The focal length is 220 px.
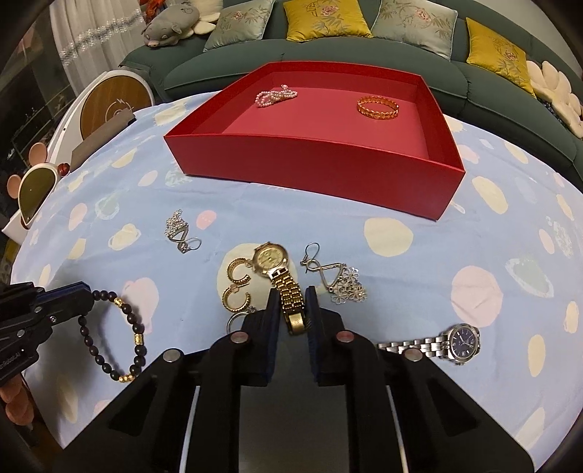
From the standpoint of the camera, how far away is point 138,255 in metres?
0.159

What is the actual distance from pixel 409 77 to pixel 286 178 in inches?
10.16

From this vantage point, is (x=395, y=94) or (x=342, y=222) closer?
(x=342, y=222)

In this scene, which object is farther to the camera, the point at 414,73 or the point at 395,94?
the point at 414,73

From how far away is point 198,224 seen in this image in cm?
16.8

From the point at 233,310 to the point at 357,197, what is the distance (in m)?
0.114

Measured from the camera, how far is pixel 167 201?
0.627 feet

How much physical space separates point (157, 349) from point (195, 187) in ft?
0.475

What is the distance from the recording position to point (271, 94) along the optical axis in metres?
0.268

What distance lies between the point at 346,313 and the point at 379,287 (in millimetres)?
25

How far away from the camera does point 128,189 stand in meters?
0.217

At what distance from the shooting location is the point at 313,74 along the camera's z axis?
280mm

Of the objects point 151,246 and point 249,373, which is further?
point 151,246

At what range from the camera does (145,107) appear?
0.876m

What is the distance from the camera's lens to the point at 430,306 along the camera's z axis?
0.366 ft

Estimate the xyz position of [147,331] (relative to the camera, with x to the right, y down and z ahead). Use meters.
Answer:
(-0.099, 0.066, 0.121)

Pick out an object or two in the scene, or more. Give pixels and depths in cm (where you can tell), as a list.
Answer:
- pink pearl bracelet [276, 95]
- orange bracelet [377, 106]
- blue planet-print cloth [437, 262]: 12.6 cm
- silver flower earring [339, 278]: 13.0 cm
- dark bead bracelet [117, 335]
- red box [313, 164]: 14.5 cm

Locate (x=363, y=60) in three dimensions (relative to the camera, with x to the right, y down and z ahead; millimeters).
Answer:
(247, -607, 571)
